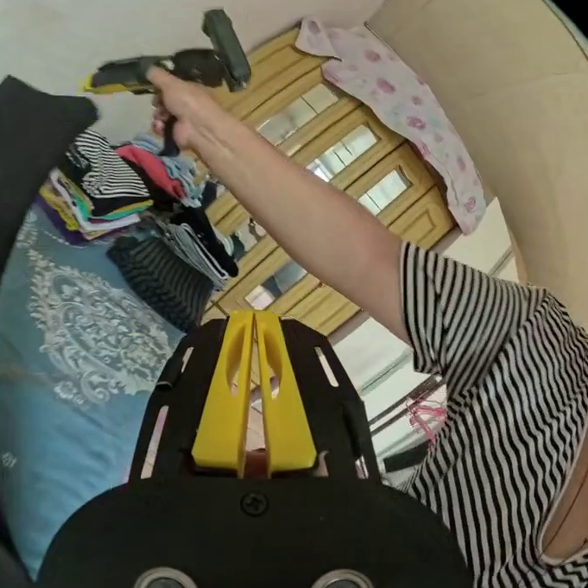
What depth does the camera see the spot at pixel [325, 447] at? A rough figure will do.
Close to 0.06 m.
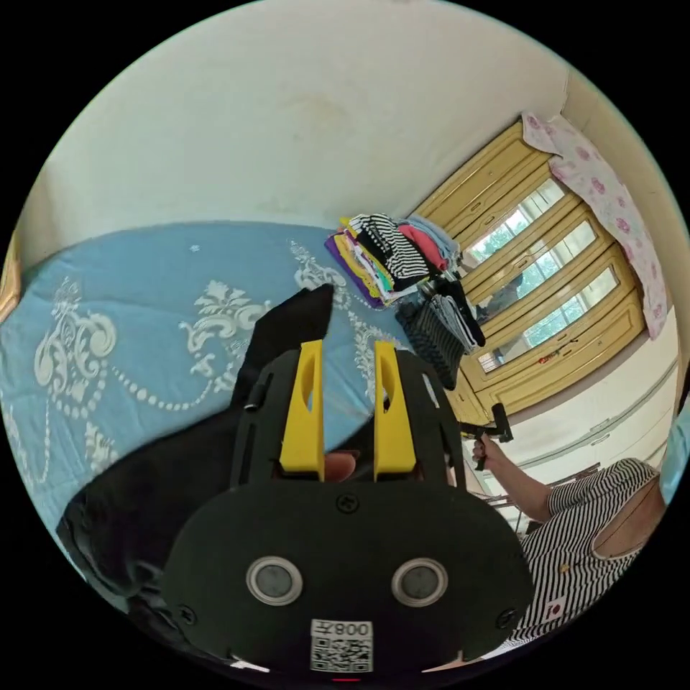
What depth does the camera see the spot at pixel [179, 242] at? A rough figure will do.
Close to 0.36 m.
